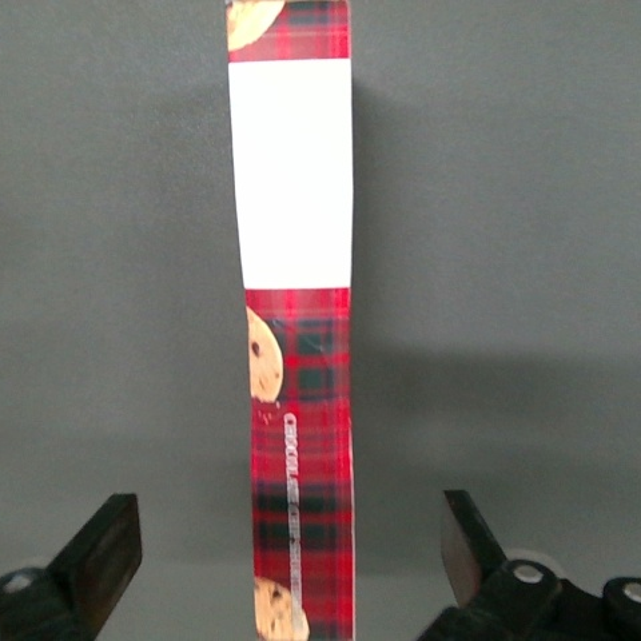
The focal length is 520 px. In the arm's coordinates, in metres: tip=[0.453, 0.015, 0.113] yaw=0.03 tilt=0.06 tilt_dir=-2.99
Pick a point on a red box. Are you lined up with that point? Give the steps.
Red box: at (293, 402)
Spot straight below the gripper: (294, 460)
Offset right in the picture ≈ 0.000 m
Offset up in the picture ≈ 0.022 m
Picture right, in the arm's axes = (cos(yaw), sin(yaw)) = (cos(0.03), sin(0.03)) = (1.000, 0.030)
Picture up, in the arm's axes = (-sin(yaw), cos(yaw)) = (-0.030, 1.000)
Move = offset right · picture right + offset up · picture up = 0.000 · (1.000, 0.030) + 0.022 · (-0.030, 1.000) = (-0.001, 0.022) m
New position = tip + move = (0.453, 0.015) + (-0.001, 0.022) = (0.452, 0.037) m
Distance to move = √((-0.001)² + 0.022²) = 0.022 m
Lined up (within 0.02 m)? 0.022 ≥ 0.02, so no
